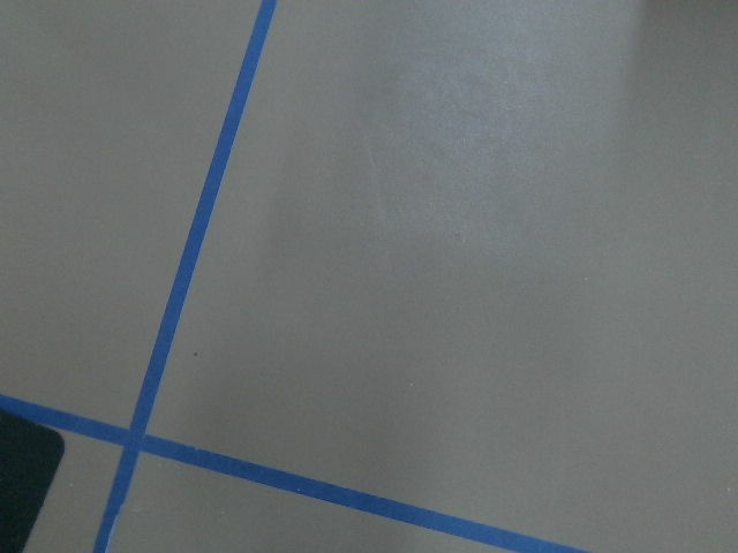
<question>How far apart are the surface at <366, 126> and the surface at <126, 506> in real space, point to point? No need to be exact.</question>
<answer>about 269 mm</answer>
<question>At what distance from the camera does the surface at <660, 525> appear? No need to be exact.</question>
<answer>about 299 mm</answer>
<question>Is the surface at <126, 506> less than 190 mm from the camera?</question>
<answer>nope</answer>
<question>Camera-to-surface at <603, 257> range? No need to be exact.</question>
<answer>about 320 mm</answer>
